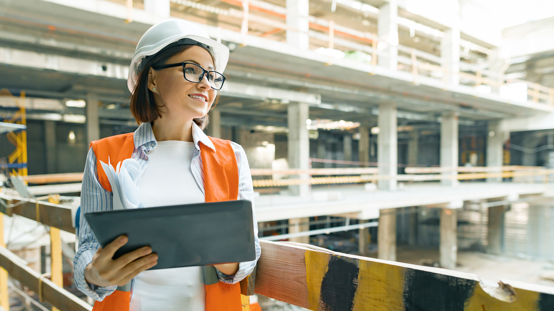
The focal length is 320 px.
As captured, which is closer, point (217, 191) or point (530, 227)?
point (217, 191)

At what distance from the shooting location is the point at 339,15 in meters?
15.4

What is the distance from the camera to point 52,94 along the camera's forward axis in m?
11.9

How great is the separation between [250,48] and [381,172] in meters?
9.58

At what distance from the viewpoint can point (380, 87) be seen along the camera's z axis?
1357 centimetres

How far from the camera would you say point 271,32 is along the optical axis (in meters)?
12.4

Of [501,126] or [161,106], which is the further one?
[501,126]

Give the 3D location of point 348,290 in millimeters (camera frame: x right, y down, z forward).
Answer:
(254, 479, 1137)

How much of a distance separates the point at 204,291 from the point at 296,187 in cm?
1086

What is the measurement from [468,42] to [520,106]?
4739 mm

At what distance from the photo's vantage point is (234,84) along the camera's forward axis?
1004cm

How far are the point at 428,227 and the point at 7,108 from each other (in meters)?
26.0

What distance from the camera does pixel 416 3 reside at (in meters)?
14.7

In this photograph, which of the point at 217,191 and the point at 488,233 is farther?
the point at 488,233

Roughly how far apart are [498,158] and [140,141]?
2618 cm

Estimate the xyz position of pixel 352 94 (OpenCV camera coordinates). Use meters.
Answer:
(3.23, -2.62, 13.78)

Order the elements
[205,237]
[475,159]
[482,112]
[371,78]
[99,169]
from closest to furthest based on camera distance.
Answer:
[205,237] < [99,169] < [371,78] < [482,112] < [475,159]

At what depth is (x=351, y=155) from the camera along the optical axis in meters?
31.2

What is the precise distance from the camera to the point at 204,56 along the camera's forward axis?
4.27 ft

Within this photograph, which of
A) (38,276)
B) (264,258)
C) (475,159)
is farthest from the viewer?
(475,159)

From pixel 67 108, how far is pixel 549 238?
82.6 feet

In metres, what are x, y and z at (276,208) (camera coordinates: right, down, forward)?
(-0.02, 1.42, 8.62)

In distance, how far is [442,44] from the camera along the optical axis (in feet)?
55.1
